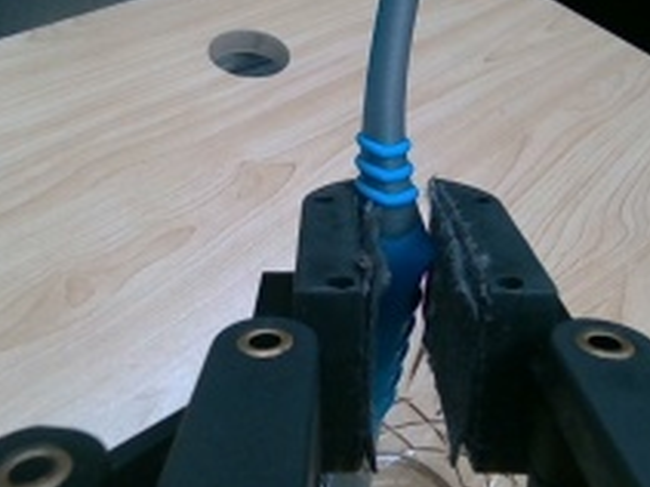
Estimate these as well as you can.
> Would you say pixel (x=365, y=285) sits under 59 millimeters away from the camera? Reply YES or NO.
NO.
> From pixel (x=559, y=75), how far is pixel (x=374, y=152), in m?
0.386
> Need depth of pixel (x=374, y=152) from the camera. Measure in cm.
9.7
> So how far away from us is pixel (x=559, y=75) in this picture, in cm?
43.9
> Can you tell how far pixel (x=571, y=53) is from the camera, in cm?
45.9
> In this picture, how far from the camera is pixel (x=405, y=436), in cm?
25.4
